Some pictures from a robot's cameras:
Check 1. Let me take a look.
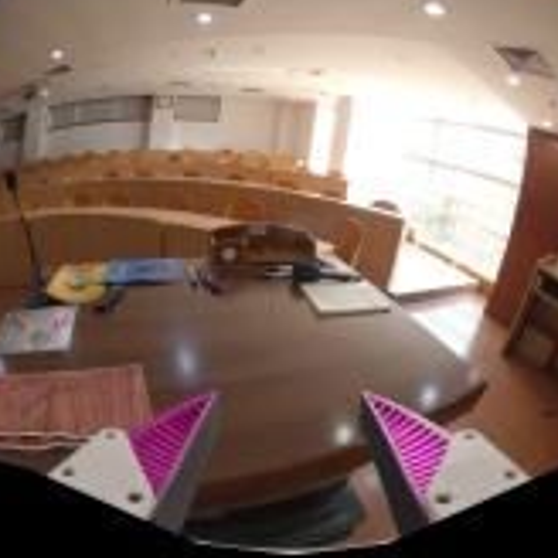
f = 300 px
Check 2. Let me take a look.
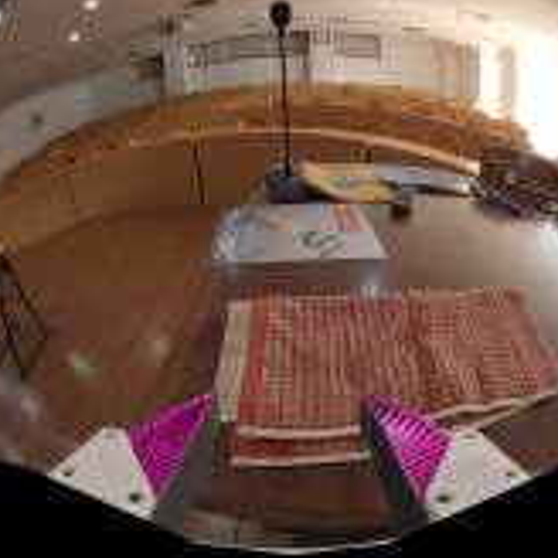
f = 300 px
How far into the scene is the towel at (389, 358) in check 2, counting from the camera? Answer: 27 cm.
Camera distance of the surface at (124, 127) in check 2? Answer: 406 cm.
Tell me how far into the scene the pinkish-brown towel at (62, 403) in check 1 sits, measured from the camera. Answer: 40 cm.
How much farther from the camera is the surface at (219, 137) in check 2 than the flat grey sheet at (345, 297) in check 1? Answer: 156 cm.
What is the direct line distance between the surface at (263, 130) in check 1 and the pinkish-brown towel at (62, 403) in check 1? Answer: 788 cm.
